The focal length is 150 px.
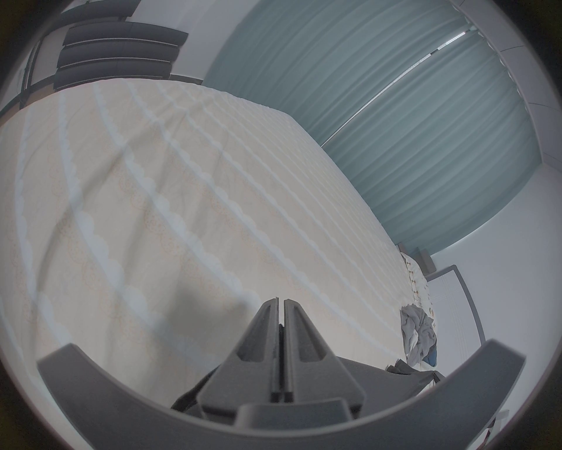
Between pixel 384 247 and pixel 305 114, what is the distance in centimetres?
125.0

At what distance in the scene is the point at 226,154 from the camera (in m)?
0.258

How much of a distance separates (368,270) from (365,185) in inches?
43.94

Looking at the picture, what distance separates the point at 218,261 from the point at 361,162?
1432mm

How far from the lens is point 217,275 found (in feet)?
0.486

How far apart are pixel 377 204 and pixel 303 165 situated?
1.179m

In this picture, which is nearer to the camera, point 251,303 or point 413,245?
point 251,303

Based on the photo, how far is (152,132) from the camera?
0.166 metres

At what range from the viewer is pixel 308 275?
0.238 m

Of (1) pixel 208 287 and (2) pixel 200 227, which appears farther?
(2) pixel 200 227

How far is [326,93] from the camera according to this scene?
3.342ft

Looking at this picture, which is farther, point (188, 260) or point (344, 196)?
point (344, 196)

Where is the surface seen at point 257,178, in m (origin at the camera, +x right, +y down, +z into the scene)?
(-0.043, -0.087, 0.280)

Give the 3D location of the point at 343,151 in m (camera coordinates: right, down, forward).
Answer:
(0.562, -0.653, 1.208)

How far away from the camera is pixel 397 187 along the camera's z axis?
115.4 cm

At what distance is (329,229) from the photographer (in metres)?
0.373

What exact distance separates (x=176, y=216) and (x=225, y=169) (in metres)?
0.124

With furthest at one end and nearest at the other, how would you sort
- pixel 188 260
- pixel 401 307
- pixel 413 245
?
pixel 413 245 > pixel 401 307 > pixel 188 260

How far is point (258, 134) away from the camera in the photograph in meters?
0.403

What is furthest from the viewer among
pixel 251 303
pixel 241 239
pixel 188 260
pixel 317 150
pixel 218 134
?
pixel 317 150

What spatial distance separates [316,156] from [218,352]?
2.689 ft

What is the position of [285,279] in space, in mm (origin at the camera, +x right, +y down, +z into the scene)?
(8, 77, 204)

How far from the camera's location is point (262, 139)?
1.306 feet
